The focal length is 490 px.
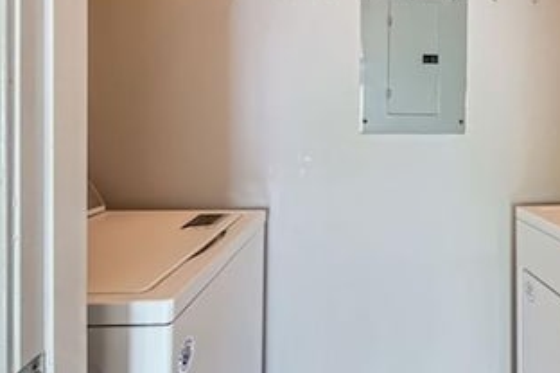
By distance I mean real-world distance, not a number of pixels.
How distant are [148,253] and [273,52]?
82 cm

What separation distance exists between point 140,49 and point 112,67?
4.3 inches

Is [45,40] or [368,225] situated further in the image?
[368,225]

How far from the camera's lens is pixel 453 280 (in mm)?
1709

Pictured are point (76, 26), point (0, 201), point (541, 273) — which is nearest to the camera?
point (0, 201)

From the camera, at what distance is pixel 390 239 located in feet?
5.65

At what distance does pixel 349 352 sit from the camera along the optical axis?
1.77 m

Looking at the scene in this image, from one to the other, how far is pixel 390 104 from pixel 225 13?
64 centimetres

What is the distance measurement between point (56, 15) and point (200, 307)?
606mm

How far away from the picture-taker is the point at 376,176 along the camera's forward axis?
1.70 meters

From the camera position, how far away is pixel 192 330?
0.98 m

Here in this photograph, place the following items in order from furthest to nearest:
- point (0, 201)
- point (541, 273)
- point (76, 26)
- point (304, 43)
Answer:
point (304, 43)
point (541, 273)
point (76, 26)
point (0, 201)

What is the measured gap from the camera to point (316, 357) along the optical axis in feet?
5.85

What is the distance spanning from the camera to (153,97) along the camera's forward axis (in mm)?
1755

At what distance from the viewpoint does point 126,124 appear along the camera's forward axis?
1780 millimetres

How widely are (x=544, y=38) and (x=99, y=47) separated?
5.04ft

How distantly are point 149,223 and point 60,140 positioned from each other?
0.97 m

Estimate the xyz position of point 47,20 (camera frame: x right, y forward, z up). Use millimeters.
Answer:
(-237, 567, 180)

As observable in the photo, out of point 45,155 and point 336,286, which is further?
point 336,286

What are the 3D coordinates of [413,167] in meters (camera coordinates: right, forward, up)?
(0.48, 1.68, 0.07)

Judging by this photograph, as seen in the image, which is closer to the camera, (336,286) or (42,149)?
(42,149)

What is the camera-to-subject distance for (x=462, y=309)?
1718mm

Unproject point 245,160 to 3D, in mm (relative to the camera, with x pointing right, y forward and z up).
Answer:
(-102, 1746, 97)
